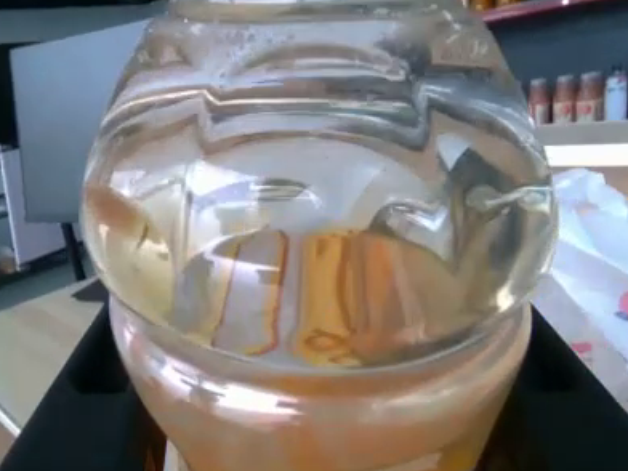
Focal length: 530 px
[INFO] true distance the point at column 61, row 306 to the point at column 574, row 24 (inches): 78.5
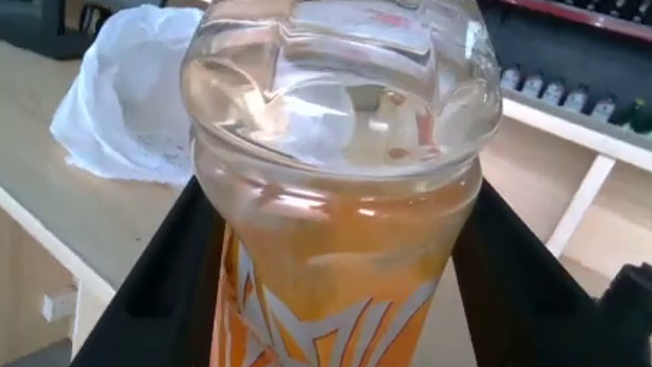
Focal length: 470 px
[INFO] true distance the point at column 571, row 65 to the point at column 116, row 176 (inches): 83.0
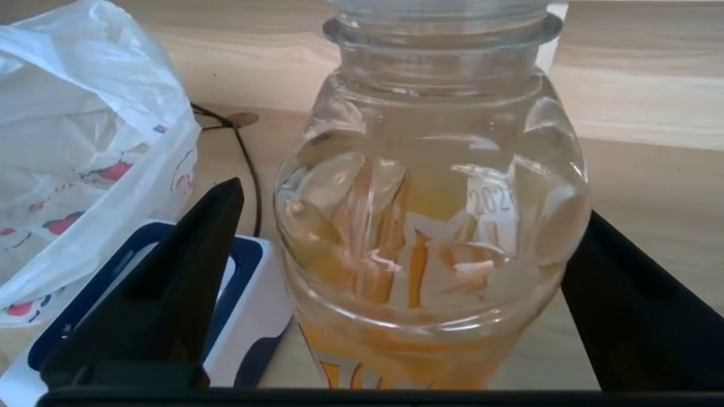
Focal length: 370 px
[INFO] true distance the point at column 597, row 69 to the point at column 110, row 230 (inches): 17.8
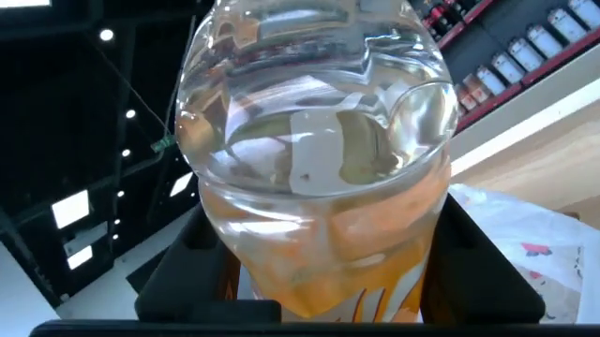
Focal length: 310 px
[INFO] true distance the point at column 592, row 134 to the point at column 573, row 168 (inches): 2.2
